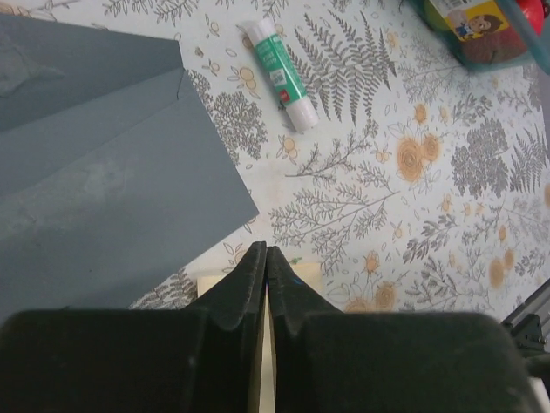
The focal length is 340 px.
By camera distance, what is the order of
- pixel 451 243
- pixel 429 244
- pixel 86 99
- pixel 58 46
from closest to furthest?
1. pixel 58 46
2. pixel 86 99
3. pixel 429 244
4. pixel 451 243

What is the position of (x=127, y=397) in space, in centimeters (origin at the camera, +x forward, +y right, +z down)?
(2.8, -1.2, 1.6)

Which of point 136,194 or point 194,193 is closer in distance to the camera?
point 136,194

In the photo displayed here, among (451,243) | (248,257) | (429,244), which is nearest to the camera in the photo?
(248,257)

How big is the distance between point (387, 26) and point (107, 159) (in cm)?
29.8

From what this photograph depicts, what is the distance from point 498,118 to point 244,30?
1.291ft

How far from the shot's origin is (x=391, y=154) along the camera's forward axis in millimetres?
335

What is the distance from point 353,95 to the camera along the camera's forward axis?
310mm

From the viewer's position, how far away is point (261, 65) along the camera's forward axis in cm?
25.6

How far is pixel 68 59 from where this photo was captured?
0.17 meters

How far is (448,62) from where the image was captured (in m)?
0.40

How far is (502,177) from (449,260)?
0.17 meters

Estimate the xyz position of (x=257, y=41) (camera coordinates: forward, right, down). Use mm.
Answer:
(241, -12, -116)

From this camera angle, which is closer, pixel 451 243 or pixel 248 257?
pixel 248 257

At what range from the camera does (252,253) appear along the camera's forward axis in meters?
0.13

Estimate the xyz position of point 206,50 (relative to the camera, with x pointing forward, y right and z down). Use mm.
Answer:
(232, -47, -106)

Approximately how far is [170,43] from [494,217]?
1.448 ft

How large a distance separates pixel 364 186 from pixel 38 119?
0.812 feet

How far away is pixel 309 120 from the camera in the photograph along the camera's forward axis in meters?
0.26

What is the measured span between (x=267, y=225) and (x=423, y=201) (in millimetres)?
196

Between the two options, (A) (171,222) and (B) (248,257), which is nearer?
(B) (248,257)

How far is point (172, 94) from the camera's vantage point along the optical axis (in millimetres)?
216

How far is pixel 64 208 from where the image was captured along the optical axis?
0.592ft
